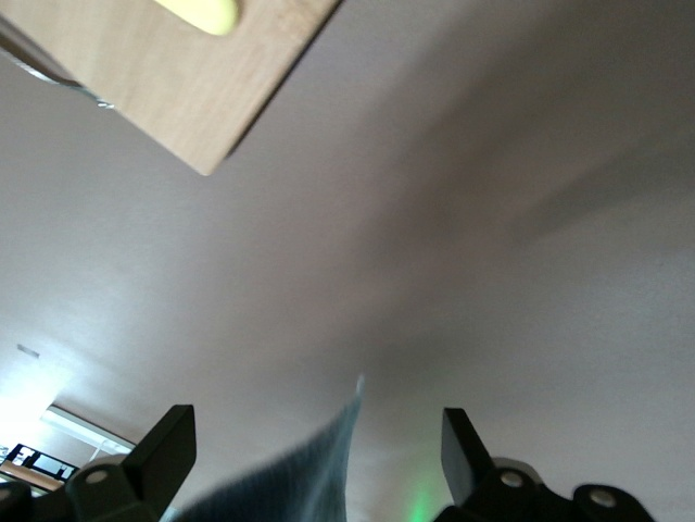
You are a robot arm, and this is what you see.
Required end-effector translation to the grey cloth at (293, 485)? It may not be in the frame, in which case answer NOT_FOUND. 0.010 metres to the left / 0.023 metres down / 0.010 metres back
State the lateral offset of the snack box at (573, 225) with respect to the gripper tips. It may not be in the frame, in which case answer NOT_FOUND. NOT_FOUND
